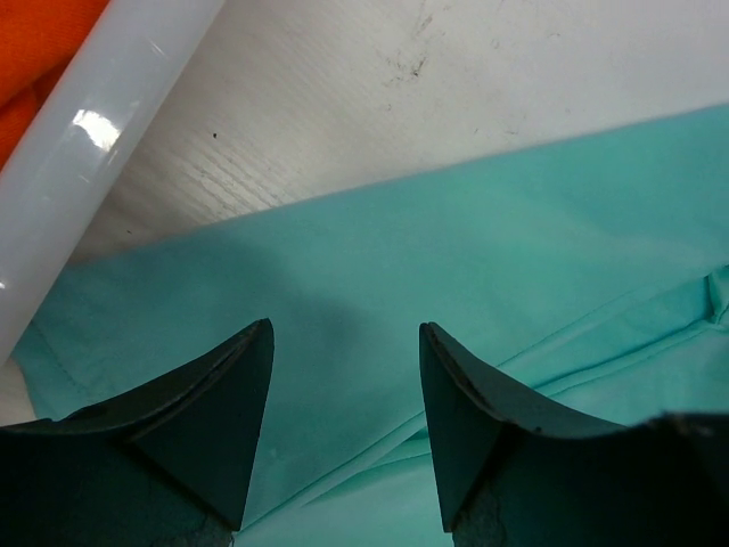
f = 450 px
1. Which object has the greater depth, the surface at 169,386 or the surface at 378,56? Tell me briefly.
I think the surface at 378,56.
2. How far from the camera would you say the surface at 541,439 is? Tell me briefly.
I'd estimate 49 mm.
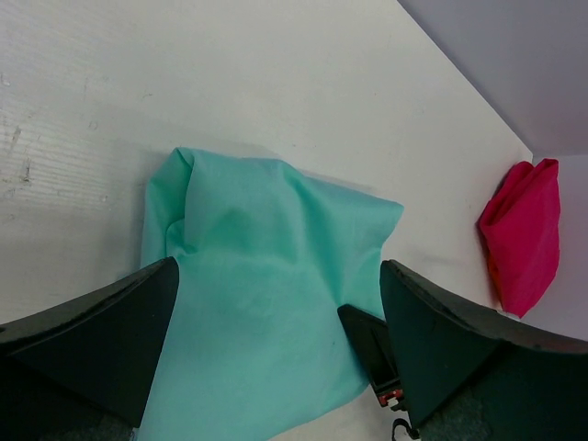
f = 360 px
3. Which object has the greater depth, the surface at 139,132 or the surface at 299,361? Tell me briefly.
I think the surface at 299,361.
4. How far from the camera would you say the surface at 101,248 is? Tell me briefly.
I'd estimate 220 mm.
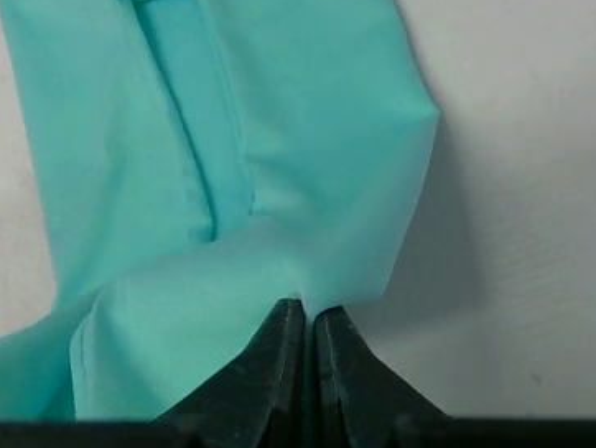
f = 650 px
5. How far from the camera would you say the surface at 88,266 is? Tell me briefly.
I'd estimate 369 mm.
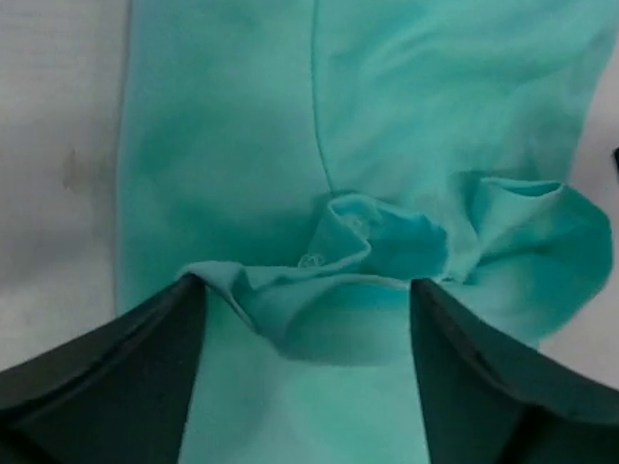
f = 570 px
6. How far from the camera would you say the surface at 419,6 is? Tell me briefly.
I'd estimate 204 mm.
